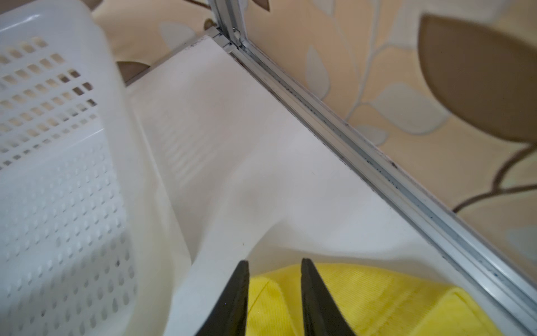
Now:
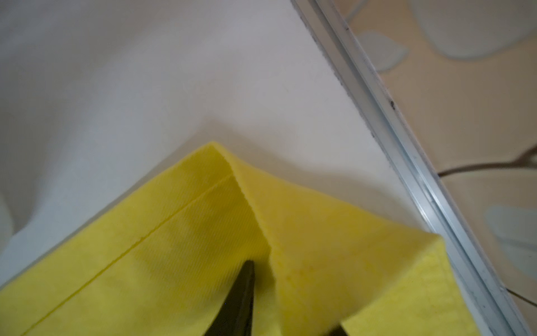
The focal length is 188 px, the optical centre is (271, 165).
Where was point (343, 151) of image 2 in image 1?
[354, 202]
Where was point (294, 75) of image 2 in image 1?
[313, 163]
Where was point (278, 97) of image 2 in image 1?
[306, 178]
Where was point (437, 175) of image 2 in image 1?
[452, 211]
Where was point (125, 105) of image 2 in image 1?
[228, 198]
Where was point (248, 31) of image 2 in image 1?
[283, 147]
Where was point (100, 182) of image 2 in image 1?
[219, 241]
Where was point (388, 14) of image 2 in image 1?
[367, 112]
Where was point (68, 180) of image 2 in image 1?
[204, 241]
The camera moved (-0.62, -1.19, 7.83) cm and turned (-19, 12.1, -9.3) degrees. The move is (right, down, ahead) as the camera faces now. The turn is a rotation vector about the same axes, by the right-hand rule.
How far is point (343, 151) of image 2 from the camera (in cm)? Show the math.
Same point in image 1: (354, 202)
Lens distortion: small
Corrected for the turn = (354, 202) rotated by (19, -12.1, 9.3) degrees = (307, 148)
Shift in x = 307 - 343 = -36 px
Pixels from centre = 307 - 271 = 36 px
Depth = (focal length * move right - pixels from centre * move ahead) / shift = (188 * (-0.62) - 36 * 7.83) / (-36) = (-116.56 - 281.88) / (-36) = -398.44 / (-36) = 11.1 cm
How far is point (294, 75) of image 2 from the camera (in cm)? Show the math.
Same point in image 1: (313, 163)
Lens distortion: small, but non-square pixels can throw off triangulation
Depth by eye: about 11.5 cm
